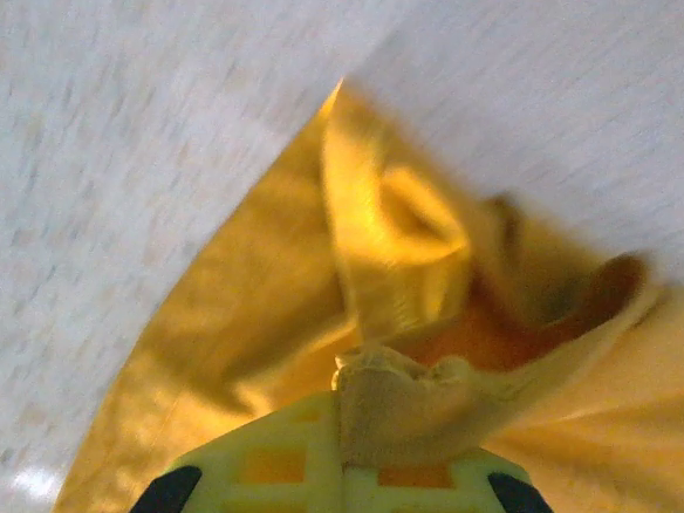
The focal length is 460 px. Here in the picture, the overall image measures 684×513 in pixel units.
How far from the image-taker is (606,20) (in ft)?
0.639

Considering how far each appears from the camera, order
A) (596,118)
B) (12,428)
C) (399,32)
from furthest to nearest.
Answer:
(596,118)
(399,32)
(12,428)

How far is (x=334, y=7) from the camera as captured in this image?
6.58 inches

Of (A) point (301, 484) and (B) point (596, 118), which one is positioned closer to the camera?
(A) point (301, 484)

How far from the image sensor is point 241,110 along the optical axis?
16.0 centimetres

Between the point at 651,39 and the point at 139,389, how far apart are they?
0.829 ft

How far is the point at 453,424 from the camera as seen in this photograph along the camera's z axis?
0.247ft

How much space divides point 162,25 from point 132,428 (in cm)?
13.6

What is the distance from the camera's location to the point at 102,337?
14.9 centimetres

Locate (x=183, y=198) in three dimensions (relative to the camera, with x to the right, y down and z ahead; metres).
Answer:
(-0.054, -0.020, 0.155)

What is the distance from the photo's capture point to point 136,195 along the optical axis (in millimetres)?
151

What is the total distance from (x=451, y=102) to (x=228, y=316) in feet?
0.385

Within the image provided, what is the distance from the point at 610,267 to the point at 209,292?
16.4 cm

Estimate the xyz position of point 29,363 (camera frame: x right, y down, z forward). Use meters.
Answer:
(-0.100, 0.034, 0.144)

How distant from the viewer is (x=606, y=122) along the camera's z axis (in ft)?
0.639

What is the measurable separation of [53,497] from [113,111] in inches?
5.00

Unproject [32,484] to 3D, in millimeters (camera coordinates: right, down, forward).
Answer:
(-99, 73, 143)

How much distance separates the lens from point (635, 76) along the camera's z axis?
19.8 cm

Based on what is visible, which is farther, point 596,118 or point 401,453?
point 596,118

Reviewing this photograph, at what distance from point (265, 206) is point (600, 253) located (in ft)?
0.465

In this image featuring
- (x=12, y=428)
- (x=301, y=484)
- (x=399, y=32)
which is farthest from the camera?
(x=399, y=32)

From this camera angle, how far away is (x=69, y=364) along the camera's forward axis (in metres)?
0.146

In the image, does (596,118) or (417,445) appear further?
(596,118)
